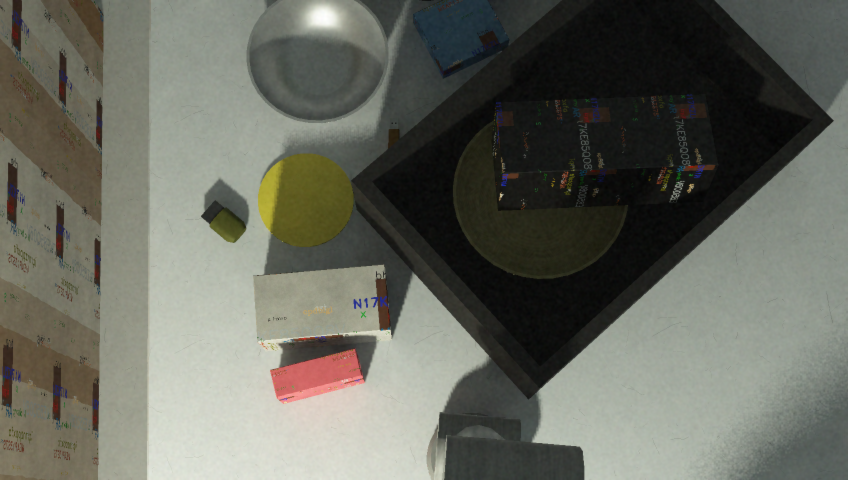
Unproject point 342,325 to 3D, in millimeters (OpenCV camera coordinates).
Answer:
(-77, 81, 1270)

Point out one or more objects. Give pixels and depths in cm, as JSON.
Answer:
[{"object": "bowl", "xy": [317, 58], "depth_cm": 139.9}]

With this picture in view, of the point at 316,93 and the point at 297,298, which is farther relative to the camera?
the point at 316,93

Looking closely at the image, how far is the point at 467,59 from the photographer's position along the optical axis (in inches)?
54.19

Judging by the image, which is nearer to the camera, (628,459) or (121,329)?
(628,459)

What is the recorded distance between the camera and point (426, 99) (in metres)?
1.395

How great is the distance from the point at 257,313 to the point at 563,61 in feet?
1.373

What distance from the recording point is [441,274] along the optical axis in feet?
4.051

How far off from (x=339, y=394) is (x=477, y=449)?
642 millimetres

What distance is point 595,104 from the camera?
1264 millimetres

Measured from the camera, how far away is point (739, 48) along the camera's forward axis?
128.7 centimetres

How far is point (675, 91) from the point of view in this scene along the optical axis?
1.395 m

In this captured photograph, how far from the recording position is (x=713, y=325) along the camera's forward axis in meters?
1.348

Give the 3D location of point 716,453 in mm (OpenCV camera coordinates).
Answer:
(289, 211, 1321)

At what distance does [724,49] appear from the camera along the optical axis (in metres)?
1.316

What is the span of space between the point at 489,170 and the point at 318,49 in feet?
0.728

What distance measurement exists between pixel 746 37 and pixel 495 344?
1.252 feet

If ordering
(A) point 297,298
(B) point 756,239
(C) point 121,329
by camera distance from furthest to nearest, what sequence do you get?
(C) point 121,329 > (B) point 756,239 > (A) point 297,298
